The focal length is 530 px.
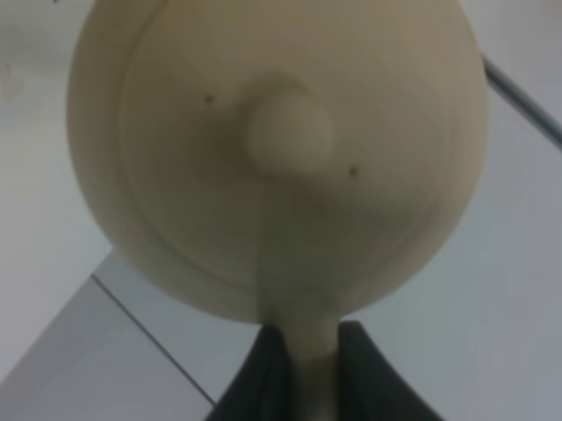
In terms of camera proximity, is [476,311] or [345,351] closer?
[345,351]

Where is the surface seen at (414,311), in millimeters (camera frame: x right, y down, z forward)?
(113, 82, 445)

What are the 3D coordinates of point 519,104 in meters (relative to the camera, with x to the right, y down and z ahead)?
(0.163, -0.074, 0.363)

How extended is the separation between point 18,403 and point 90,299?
14.5 centimetres

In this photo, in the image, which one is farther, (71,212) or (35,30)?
(71,212)

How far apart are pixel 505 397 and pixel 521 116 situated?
0.766 ft

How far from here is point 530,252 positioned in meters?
0.410

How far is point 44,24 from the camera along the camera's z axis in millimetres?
194

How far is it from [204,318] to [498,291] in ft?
0.890

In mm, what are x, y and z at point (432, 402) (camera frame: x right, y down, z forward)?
(132, 163, 460)

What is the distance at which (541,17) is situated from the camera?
1.100 ft

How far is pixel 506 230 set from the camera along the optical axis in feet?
1.344

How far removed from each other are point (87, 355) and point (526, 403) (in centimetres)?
41.3

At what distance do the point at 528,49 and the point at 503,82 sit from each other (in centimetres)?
2.5

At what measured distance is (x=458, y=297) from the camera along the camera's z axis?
43.3 cm

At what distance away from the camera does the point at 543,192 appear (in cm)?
39.2

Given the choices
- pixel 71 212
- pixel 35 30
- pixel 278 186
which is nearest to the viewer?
pixel 278 186

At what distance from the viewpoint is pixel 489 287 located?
42.5cm

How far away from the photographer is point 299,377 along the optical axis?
0.104m

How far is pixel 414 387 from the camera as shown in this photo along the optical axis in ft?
1.508

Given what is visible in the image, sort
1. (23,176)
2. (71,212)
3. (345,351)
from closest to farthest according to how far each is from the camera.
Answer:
(345,351), (23,176), (71,212)

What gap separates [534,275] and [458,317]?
0.067 metres
